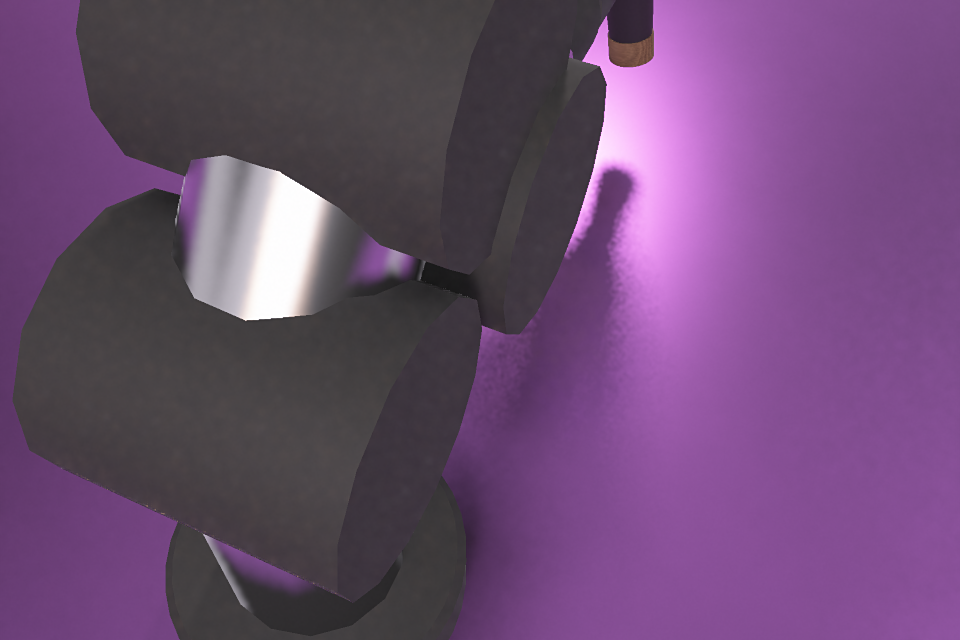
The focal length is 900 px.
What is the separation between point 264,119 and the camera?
241mm

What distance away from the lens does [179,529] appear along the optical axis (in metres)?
0.419

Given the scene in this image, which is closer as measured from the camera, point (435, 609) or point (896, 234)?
point (435, 609)

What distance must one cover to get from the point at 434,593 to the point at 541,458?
0.357ft

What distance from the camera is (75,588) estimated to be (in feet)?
1.431

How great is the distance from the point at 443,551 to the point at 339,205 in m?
0.214

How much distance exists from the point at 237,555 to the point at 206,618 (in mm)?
85

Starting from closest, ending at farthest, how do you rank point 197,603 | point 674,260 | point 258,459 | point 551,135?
point 258,459, point 551,135, point 197,603, point 674,260

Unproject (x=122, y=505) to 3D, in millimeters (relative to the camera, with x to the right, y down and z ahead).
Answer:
(-183, 95, 463)

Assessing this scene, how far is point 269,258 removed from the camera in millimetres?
256

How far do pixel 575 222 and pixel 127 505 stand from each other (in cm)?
27.2

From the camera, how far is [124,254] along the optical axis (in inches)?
10.82

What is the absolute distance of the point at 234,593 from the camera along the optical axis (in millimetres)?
401

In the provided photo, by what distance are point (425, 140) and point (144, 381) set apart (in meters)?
0.109

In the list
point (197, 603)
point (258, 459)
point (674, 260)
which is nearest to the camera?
point (258, 459)

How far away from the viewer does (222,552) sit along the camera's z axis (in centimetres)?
34.0

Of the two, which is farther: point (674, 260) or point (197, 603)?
point (674, 260)

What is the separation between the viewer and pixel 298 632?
38.9 centimetres

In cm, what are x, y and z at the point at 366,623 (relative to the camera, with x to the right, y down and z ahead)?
(-5.0, 13.2, 39.4)

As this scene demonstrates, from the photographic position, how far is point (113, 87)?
257 millimetres

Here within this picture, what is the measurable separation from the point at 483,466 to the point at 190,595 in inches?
6.28

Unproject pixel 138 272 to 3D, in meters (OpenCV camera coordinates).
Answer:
(-0.102, -0.014, 0.271)
